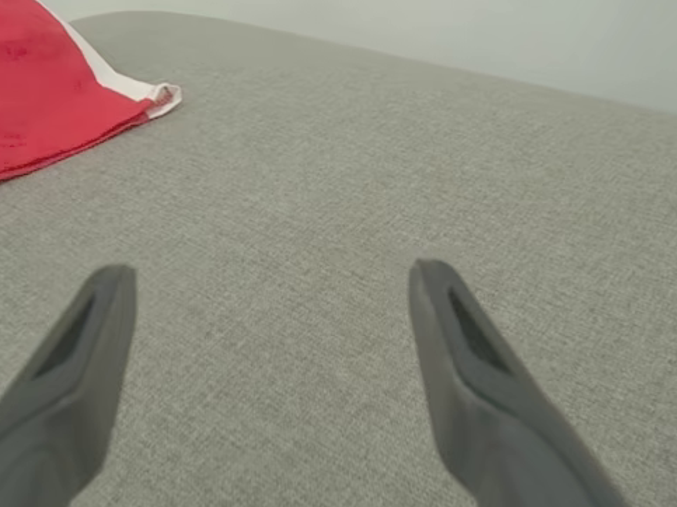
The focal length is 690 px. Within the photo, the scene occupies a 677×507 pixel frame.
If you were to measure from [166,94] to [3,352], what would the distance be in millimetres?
168

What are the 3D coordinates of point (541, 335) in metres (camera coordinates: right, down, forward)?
(0.056, 0.023, 0.198)

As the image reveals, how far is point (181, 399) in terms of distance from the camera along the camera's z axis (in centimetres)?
18.9

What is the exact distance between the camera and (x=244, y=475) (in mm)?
170

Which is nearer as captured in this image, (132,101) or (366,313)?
(366,313)

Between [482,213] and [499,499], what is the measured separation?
17.8 cm

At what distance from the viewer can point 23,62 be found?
12.93 inches

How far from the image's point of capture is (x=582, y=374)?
0.186 metres

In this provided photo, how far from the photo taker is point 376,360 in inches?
7.63

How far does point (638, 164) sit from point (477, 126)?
0.068m

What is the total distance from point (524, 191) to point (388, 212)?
5.2 centimetres

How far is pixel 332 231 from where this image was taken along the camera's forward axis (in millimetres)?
241

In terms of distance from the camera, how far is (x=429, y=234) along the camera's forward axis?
0.775 feet

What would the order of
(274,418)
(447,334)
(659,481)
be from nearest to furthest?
(447,334), (659,481), (274,418)

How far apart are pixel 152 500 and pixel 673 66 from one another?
1.430 feet

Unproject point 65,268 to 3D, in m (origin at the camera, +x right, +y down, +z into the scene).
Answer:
(-0.096, 0.005, 0.238)

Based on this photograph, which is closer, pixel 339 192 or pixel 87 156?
pixel 339 192

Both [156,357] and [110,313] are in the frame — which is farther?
[156,357]

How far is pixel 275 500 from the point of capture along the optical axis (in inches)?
6.47

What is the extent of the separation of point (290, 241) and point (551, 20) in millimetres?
345

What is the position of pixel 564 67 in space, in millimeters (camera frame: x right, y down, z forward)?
(164, -135, 504)

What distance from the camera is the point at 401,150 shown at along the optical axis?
0.944 feet

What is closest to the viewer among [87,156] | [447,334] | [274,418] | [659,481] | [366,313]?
[447,334]
